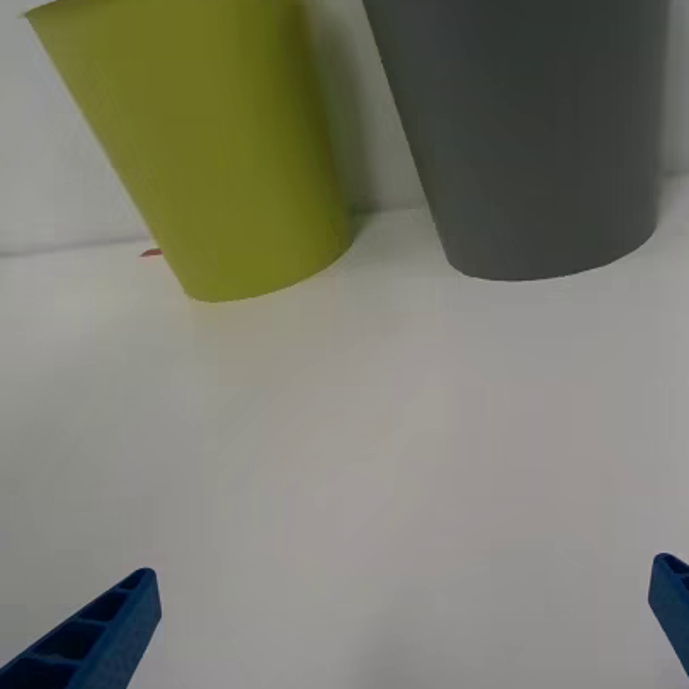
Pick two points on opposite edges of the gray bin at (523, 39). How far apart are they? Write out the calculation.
Real size ≈ 16.7 cm
Opposite edges: (399, 107), (666, 20)
Size in pixels = √((666 - 399)² + (107 - 20)²) = 281 px
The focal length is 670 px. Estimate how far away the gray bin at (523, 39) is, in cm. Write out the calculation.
Distance = focal length × real size / size in pixels = 670 × 16.7 / 281 = 39.8 cm
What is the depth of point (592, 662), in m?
0.218
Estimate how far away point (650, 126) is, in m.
0.422
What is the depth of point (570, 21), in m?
0.358
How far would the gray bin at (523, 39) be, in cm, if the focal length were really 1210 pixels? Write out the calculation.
Distance = focal length × real size / size in pixels = 1210 × 16.7 / 281 = 71.9 cm
